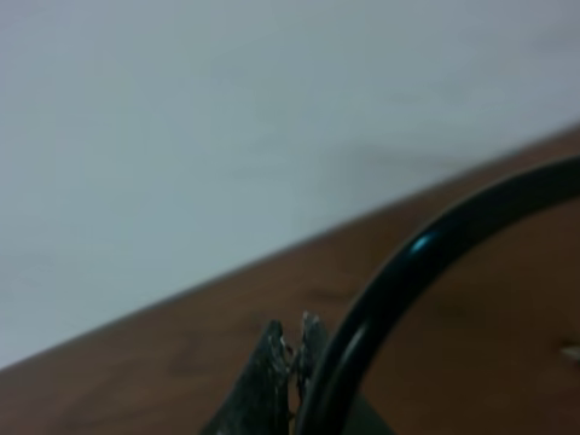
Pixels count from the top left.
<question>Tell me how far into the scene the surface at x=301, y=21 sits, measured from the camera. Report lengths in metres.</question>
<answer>about 0.303 m</answer>
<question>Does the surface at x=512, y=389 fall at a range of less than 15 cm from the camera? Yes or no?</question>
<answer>no</answer>
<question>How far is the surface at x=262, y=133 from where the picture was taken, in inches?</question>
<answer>about 14.2 in</answer>
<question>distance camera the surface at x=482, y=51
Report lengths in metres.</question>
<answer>about 0.358 m</answer>
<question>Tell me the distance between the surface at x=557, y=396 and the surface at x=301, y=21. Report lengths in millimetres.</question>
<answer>about 350 mm</answer>
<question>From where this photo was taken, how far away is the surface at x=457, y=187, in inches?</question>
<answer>about 17.8 in</answer>
